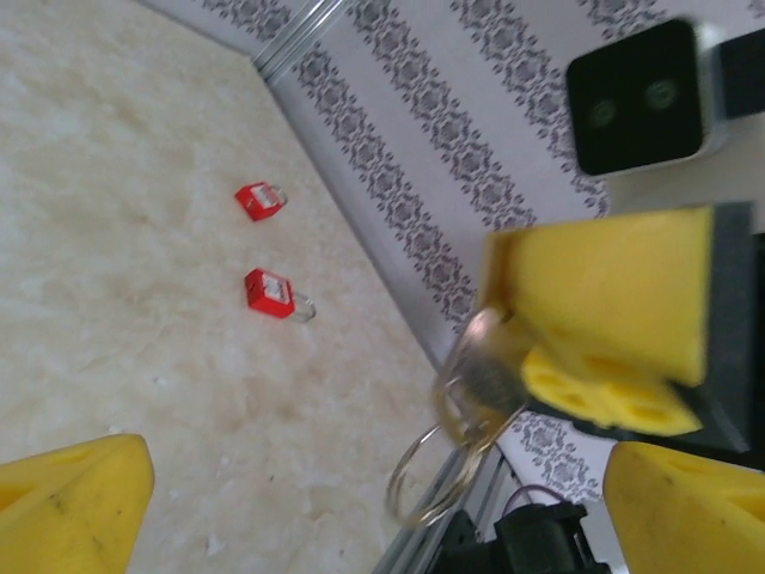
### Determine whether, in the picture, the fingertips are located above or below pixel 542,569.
In the picture, the fingertips are above pixel 542,569.

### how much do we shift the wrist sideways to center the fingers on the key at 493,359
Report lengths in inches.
1.0 in to the right to line up with the key at 493,359.

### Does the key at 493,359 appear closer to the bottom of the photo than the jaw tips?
No.

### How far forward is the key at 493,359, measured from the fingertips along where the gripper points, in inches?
Still 0.8 in.

